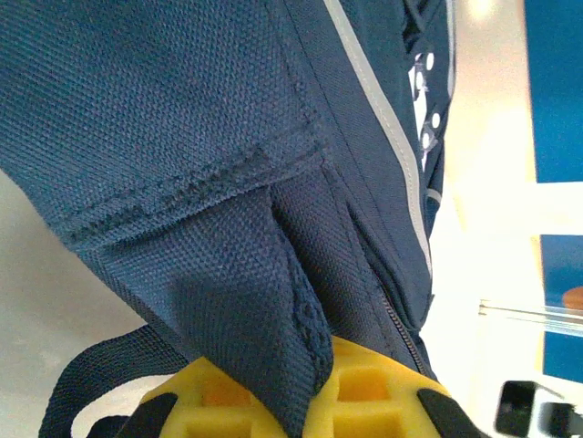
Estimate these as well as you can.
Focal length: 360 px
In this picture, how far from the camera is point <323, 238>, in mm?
77 mm

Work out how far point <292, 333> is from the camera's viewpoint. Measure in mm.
61 mm

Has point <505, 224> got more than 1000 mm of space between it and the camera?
No

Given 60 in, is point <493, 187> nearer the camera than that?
Yes

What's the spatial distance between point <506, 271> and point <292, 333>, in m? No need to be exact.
0.82 m

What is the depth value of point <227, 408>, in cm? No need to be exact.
6 cm

